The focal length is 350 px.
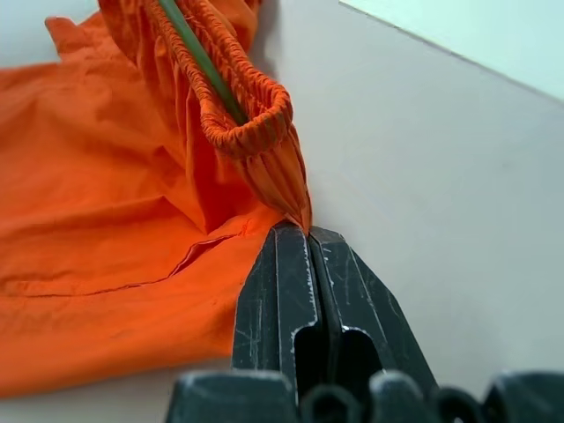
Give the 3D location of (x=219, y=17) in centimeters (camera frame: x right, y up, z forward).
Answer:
(-2.0, 6.4, 11.3)

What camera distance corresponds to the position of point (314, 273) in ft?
0.222

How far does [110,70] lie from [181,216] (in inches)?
5.74

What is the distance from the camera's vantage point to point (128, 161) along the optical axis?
216mm

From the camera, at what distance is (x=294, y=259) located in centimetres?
7.0

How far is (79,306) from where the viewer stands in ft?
0.559

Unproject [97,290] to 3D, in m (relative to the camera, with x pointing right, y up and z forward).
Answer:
(-0.092, -0.040, 0.174)

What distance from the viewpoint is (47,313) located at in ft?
0.559

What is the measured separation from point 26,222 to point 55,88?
12.0cm

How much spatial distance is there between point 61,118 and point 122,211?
0.101m

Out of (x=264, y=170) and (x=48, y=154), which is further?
(x=48, y=154)

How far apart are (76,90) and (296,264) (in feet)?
0.856

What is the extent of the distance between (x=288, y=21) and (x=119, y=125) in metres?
0.184

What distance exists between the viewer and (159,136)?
0.700 feet

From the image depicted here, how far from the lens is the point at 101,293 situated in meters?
0.173

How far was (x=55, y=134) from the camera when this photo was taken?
0.236 m

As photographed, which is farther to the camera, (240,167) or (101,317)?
(101,317)

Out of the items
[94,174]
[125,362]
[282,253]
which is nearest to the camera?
[282,253]

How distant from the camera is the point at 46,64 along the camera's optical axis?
0.903 feet

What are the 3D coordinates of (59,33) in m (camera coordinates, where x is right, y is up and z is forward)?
(-0.191, 0.154, 0.298)

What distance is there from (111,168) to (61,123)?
60 millimetres

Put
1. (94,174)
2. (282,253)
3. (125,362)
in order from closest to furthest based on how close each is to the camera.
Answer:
(282,253) < (125,362) < (94,174)

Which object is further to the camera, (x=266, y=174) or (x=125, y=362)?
(x=125, y=362)
